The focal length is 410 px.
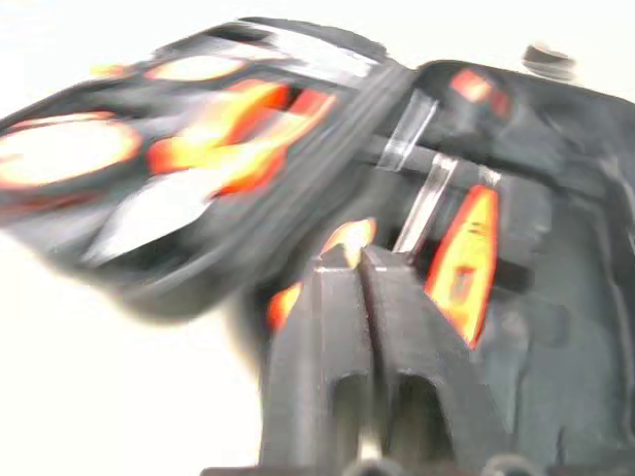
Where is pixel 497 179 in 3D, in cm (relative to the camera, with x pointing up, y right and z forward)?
(3.1, 9.5, 21.2)

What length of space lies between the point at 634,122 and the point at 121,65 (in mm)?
306

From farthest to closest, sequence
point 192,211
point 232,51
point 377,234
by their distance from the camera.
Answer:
point 232,51 → point 377,234 → point 192,211

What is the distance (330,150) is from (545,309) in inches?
4.81

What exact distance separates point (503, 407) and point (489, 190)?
10.8 cm

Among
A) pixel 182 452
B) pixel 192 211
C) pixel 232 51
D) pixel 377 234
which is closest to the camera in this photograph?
pixel 182 452

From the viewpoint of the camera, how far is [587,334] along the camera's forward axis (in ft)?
0.524

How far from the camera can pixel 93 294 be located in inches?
5.98

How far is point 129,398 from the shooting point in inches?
4.92

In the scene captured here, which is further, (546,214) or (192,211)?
(546,214)

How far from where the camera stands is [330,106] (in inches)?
9.30

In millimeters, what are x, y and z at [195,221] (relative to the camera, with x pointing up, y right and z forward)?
(6, -44, 144)

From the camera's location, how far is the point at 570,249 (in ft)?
0.620

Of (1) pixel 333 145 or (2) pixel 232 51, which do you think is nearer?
(1) pixel 333 145

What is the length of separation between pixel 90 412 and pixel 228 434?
0.141 feet

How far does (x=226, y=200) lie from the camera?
0.501ft

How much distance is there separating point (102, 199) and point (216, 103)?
3.12 inches

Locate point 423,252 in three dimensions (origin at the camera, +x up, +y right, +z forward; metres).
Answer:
(-0.007, 0.045, 0.173)

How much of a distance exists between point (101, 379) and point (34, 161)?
0.300ft

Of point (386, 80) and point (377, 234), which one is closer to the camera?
point (377, 234)

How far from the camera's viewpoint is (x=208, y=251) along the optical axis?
13.8cm

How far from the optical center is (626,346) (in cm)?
15.5

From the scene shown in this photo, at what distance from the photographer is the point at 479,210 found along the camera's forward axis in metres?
0.185
